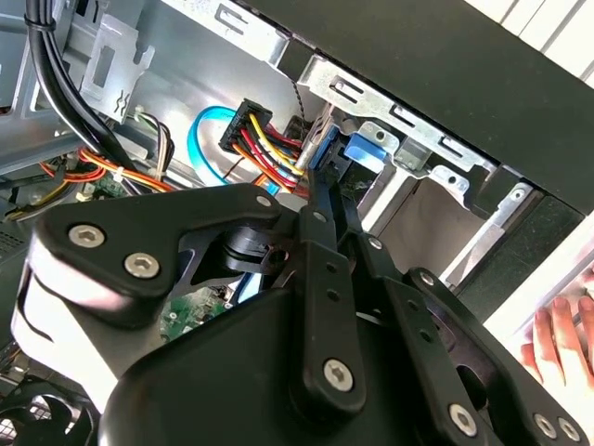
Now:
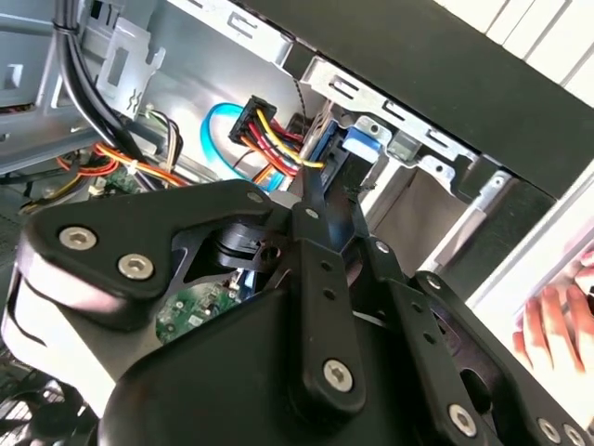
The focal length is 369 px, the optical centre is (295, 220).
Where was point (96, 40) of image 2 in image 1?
[82, 38]
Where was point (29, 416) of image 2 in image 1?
[14, 434]
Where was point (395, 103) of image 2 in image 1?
[404, 108]
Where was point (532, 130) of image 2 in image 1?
[558, 138]
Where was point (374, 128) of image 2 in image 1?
[380, 135]
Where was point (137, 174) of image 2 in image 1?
[124, 181]
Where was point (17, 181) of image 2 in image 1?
[2, 187]
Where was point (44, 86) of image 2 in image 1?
[19, 88]
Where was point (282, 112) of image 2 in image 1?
[279, 116]
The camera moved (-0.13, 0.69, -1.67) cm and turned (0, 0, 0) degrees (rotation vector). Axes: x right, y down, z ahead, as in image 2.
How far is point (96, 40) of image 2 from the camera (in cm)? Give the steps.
Match in image 1: (82, 38)
Lens distortion: small
Without the rotation = (82, 38) rotated by (0, 0, 0) degrees = (82, 38)
Disparity in x = 82 - 96 = -14 px
Pixels from centre = 82 - 295 = -213 px
Depth = (focal length × move right - pixels from centre × move ahead) / disparity = (369 × (-0.13) - (-213) × (-1.67)) / (-14) = (-47.97 - 355.71) / (-14) = -403.68 / (-14) = 28.8 cm
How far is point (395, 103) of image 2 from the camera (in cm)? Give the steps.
Match in image 1: (404, 108)
Lens distortion: small
Without the rotation = (404, 108) rotated by (0, 0, 0) degrees = (404, 108)
Disparity in x = 404 - 395 = 9 px, too small to triangulate
Depth ≈ 15.0 cm
